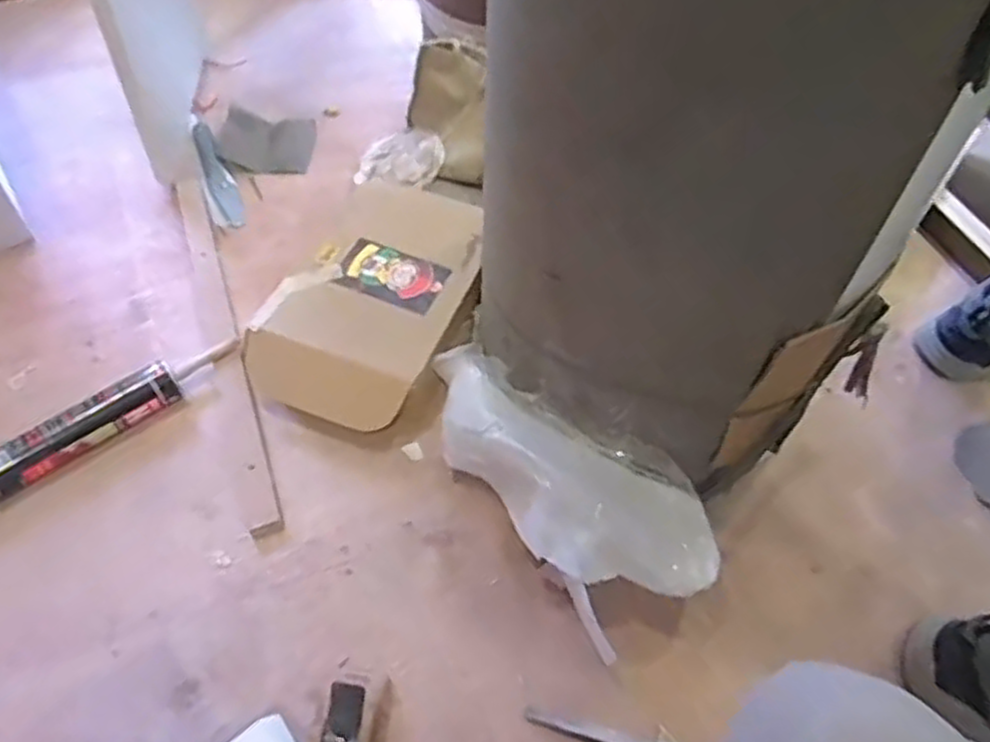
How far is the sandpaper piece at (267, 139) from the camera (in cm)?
114.5
